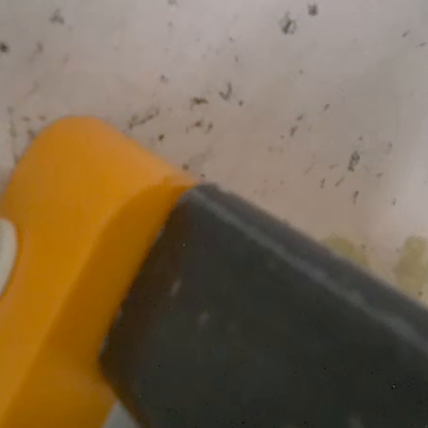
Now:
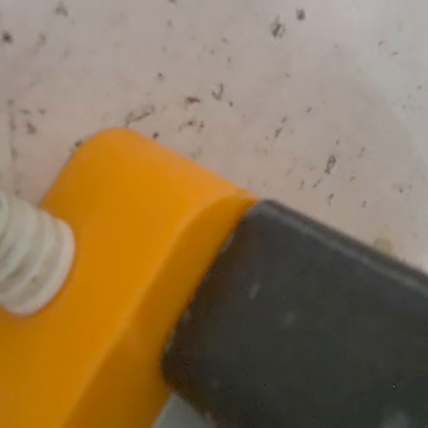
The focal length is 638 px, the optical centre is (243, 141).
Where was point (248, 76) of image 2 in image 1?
[258, 74]
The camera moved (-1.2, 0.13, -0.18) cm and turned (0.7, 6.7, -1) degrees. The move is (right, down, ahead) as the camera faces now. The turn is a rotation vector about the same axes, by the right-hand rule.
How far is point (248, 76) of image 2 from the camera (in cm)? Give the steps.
Match in image 1: (258, 74)
Lens distortion: small
Corrected for the turn = (258, 74) rotated by (-0.7, -6.7, 1) degrees = (184, 81)
Parallax in x = 184 - 248 = -64 px
Pixels from centre = 184 - 243 = -59 px
Depth = (focal length · move right - pixels from centre · move ahead) / parallax = (638 · (-1.2) - (-59) · (-0.18)) / (-64) = (-765.6 - 10.62) / (-64) = -776.22 / (-64) = 12.1 cm
